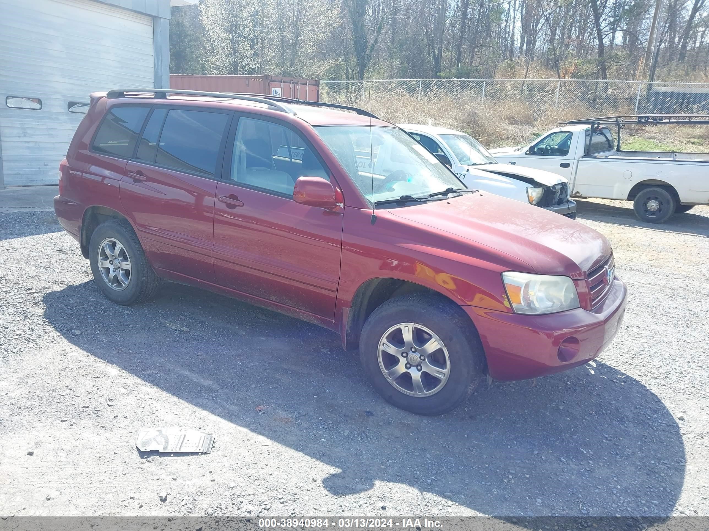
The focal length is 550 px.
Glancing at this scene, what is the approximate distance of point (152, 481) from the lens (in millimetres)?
2850

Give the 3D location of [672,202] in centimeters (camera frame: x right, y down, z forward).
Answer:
(602, -118, 1031)

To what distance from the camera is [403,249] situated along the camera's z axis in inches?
135

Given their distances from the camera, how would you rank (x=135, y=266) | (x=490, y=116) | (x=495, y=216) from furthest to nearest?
(x=490, y=116)
(x=135, y=266)
(x=495, y=216)

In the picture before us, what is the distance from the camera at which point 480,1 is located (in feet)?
107

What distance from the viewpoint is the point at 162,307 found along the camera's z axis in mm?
5137

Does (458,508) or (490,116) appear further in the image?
(490,116)

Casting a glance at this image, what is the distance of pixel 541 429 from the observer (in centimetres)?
353

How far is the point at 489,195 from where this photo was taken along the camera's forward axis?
473cm

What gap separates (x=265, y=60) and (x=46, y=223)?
82.5ft

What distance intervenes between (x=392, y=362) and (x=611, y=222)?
864cm

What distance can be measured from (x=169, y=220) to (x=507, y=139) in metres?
17.1

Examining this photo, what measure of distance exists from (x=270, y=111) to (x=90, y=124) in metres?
2.08

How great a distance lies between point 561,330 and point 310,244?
1711 millimetres

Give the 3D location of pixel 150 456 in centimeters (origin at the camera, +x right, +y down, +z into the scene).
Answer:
(-114, 107, 304)

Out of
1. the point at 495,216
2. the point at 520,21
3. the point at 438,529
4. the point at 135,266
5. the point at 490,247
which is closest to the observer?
the point at 438,529

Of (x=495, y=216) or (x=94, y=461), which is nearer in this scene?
(x=94, y=461)

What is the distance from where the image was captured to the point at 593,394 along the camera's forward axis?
13.1 ft

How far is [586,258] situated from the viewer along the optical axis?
3543 millimetres

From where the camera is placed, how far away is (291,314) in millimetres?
4102

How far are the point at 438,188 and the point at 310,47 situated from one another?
96.6 feet

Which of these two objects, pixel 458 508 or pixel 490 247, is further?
pixel 490 247

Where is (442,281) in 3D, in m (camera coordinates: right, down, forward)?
(0.53, 0.10, 3.32)
